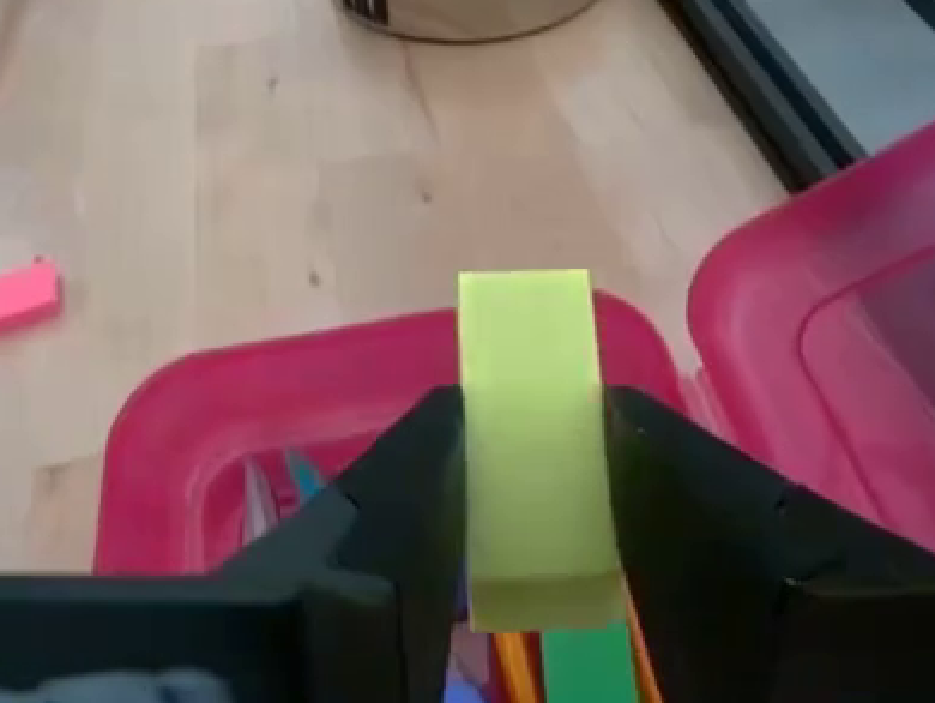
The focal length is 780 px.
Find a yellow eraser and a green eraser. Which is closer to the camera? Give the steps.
Yellow eraser: at (545, 581), depth ≈ 9.5 cm
Green eraser: at (588, 658), depth ≈ 16.7 cm
Comparison: 9.5 < 16.7
Closer: yellow eraser
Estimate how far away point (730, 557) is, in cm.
6.7
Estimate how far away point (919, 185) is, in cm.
18.1
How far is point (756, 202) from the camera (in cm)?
26.8
